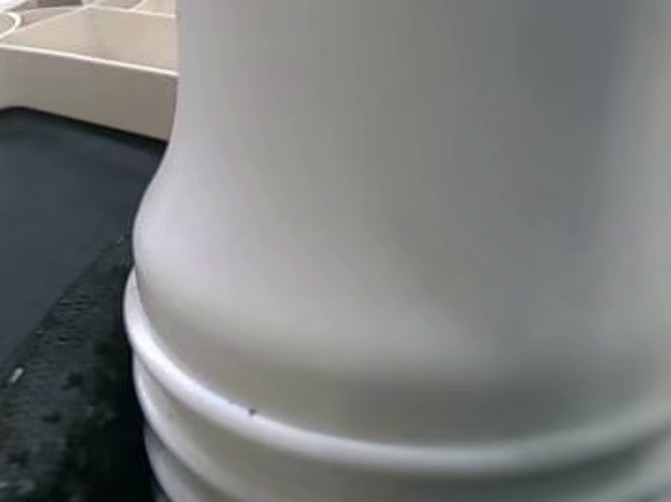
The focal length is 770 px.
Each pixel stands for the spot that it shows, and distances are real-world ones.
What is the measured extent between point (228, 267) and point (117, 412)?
1.7 cm

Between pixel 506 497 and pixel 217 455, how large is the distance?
0.88 inches

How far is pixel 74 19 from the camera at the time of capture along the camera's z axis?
0.39 m

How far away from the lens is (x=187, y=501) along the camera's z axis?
65mm

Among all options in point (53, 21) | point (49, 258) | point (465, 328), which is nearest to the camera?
point (465, 328)

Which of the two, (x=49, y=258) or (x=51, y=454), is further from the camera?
(x=49, y=258)

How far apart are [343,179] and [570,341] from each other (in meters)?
0.02

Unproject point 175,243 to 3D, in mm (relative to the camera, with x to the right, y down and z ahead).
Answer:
(-13, -1, 61)

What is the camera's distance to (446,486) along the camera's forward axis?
0.190 feet

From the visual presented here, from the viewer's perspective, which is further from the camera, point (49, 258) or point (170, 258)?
point (49, 258)

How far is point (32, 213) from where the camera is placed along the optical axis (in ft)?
1.03

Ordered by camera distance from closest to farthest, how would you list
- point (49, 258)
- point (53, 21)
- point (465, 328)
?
point (465, 328), point (49, 258), point (53, 21)

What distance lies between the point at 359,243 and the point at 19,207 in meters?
0.29

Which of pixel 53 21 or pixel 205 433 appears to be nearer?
pixel 205 433

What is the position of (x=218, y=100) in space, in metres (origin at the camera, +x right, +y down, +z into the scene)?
(-0.009, -0.012, 0.059)

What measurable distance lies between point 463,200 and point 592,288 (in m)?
0.01

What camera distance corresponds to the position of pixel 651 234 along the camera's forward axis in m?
0.06

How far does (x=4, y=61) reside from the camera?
37.1cm

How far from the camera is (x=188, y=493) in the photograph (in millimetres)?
64

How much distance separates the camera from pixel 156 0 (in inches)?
15.92

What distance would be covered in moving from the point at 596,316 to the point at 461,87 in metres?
0.02

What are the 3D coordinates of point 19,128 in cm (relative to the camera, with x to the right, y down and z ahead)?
(-15.9, -6.2, 37.3)

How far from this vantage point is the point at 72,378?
0.07 m
